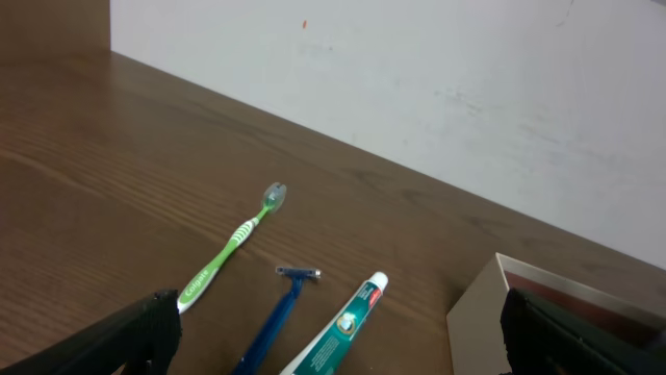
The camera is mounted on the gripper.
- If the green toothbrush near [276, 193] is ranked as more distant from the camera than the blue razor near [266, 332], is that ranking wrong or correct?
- correct
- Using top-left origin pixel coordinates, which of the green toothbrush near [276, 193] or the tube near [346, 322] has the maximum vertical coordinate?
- the tube
